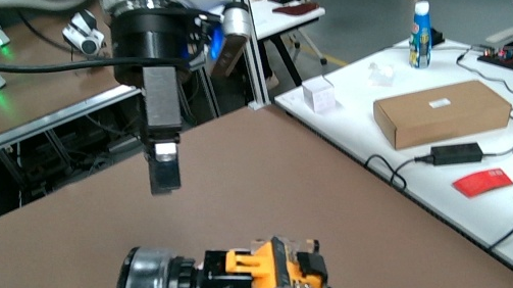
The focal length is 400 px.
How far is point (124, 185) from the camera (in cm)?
116.6
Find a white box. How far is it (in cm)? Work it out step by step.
Location: (318, 89)
Edges: (304, 97), (334, 92)
Size in pixels = √((334 - 304)² + (97 - 92)²) = 30 px
Real size ≈ 10.0 cm
Depth = focal length × real size / size in pixels = 400 × 10.0 / 30 = 133.3 cm
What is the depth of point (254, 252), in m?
0.143
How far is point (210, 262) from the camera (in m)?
0.136
